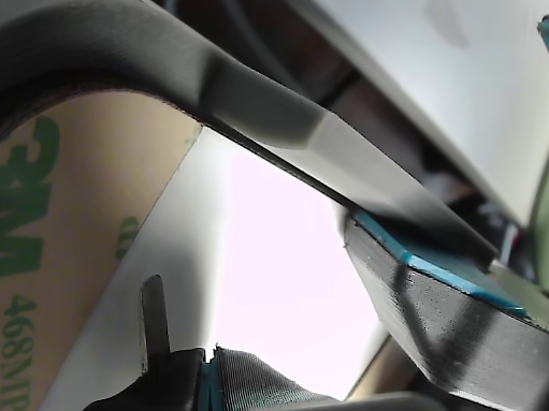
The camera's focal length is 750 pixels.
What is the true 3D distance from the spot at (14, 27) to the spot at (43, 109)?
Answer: The distance from the spot at (14, 27) to the spot at (43, 109) is 12 mm.
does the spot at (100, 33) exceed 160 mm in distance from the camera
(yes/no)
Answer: No
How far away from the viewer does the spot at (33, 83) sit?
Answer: From where the picture was taken, the spot at (33, 83) is about 91 mm away.
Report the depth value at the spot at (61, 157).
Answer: The spot at (61, 157) appears at a camera distance of 92 mm.
